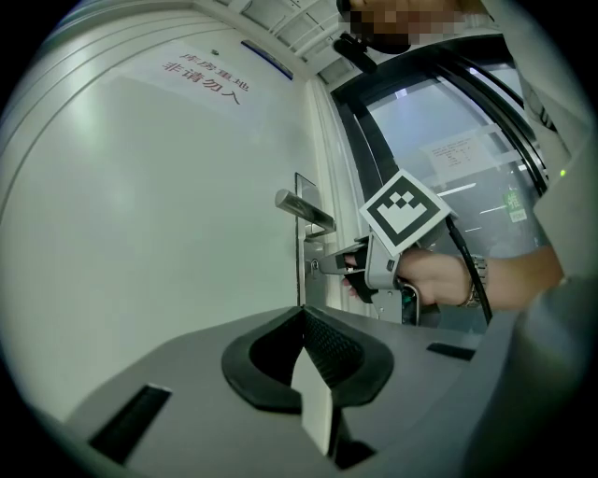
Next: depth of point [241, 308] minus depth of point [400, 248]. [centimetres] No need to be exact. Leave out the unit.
5
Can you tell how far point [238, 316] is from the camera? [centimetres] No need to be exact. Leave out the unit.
15
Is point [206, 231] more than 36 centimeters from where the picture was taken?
No.
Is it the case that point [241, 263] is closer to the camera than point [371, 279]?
No.
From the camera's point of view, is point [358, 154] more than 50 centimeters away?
Yes.
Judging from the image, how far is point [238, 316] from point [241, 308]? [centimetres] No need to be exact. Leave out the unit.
1
